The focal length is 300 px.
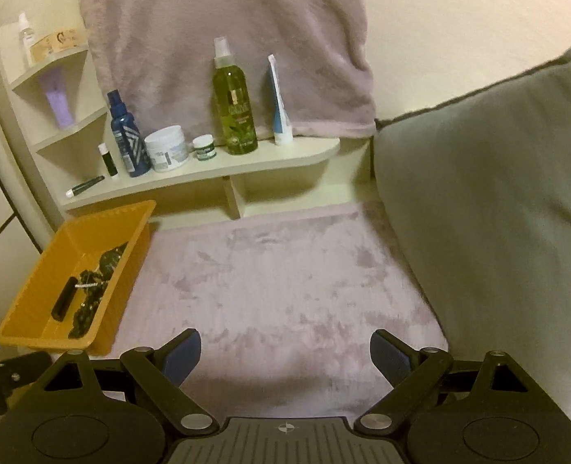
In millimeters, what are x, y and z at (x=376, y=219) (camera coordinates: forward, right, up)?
(434, 134, 20)

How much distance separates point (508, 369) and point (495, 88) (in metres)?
0.27

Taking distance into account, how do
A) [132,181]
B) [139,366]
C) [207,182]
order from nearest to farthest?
[139,366] < [132,181] < [207,182]

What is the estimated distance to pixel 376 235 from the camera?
0.41m

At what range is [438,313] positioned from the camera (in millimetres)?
283

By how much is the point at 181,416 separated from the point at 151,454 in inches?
0.54

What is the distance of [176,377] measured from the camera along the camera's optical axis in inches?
3.59

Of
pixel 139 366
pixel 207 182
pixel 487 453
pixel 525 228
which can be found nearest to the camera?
pixel 487 453

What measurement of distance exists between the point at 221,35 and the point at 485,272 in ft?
1.48

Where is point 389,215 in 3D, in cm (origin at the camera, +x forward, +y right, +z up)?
(41.4, 14.7, 2.5)

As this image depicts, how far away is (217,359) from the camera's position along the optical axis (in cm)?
29.0

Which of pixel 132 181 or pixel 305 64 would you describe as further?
pixel 132 181

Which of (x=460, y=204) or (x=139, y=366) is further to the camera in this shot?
(x=460, y=204)

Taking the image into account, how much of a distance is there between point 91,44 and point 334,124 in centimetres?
44.1

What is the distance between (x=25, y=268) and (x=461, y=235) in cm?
83.6

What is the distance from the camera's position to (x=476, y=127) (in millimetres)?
226

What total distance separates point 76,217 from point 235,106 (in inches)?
15.03

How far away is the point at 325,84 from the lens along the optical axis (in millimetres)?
422

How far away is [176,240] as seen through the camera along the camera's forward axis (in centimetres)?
46.3

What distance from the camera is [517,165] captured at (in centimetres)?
18.2

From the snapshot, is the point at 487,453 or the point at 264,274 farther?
the point at 264,274

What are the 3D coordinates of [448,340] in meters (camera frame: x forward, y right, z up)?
(0.265, 0.169, -0.108)

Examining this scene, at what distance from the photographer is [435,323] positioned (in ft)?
0.92
